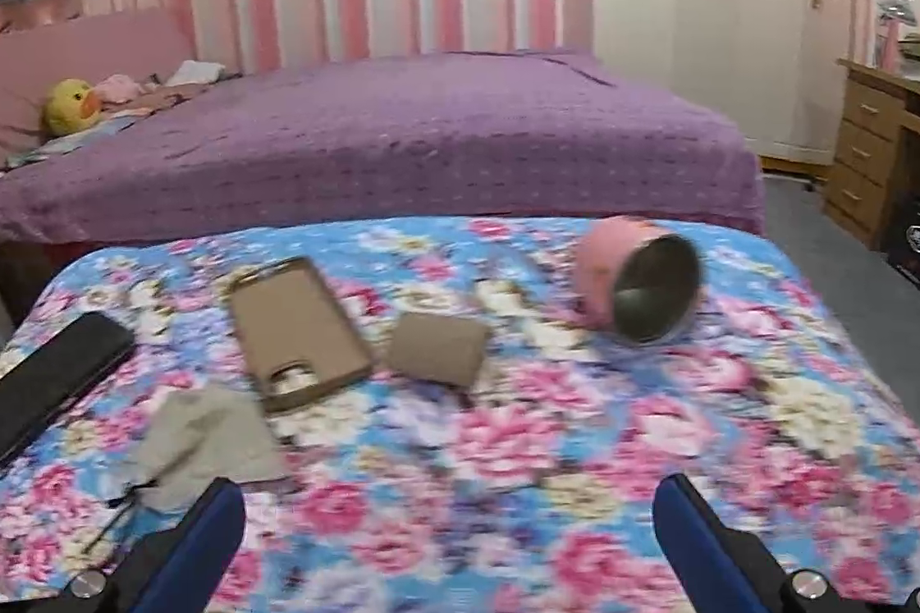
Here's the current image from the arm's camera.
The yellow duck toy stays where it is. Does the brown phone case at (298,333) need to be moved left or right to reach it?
left
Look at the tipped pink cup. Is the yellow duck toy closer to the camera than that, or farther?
farther
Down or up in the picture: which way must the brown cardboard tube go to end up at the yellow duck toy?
up
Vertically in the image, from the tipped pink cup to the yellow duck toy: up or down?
up
